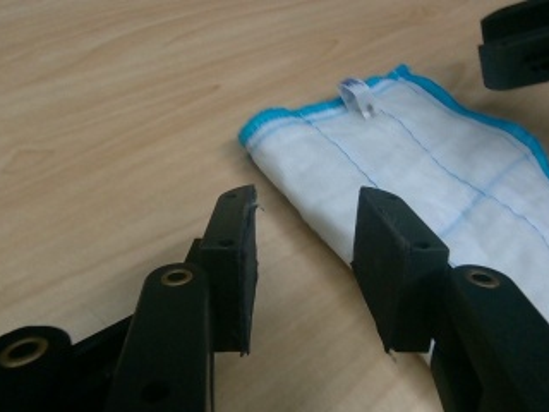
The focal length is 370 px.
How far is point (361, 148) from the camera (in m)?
0.186
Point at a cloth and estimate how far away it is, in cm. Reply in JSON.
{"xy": [455, 158], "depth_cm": 19.2}
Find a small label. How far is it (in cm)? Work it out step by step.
Location: (357, 96)
Endpoints: (348, 78), (368, 118)
Size in the image = √((368 - 348)² + (118 - 78)²) = 45 px
Physical size ≈ 2.4 cm
Distance = focal length · physical size / size in the image = 370 · 2.4 / 45 = 19.7 cm
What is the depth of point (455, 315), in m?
0.066
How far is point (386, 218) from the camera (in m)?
0.085
